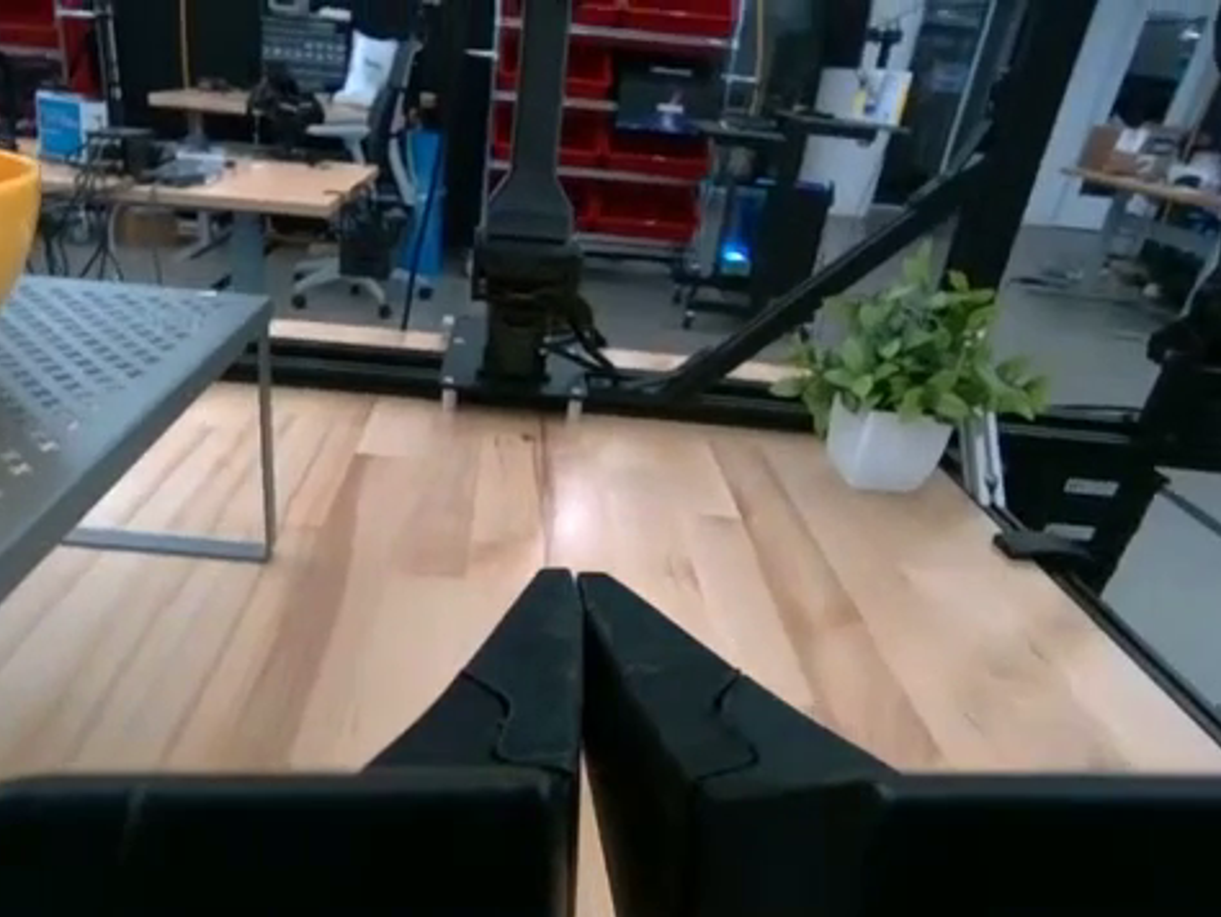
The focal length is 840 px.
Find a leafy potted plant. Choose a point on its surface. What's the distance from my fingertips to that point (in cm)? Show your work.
Where the fingertips would meet: pixel (578, 617), depth ≈ 11.0 cm
Leafy potted plant: pixel (910, 377), depth ≈ 57.0 cm
Forward = object depth − fingertip depth = 57.0 − 11.0 = 46.0 cm
Right of the fingertips ≈ 27.1 cm
Down from the fingertips ≈ -8.4 cm
Straight-line distance = √(forward² + right² + down²) = √(46.0² + 27.1² + (-8.4)²) = 54.0 cm
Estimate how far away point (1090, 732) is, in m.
0.41
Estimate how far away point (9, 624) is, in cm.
41.1
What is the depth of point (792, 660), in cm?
44.1
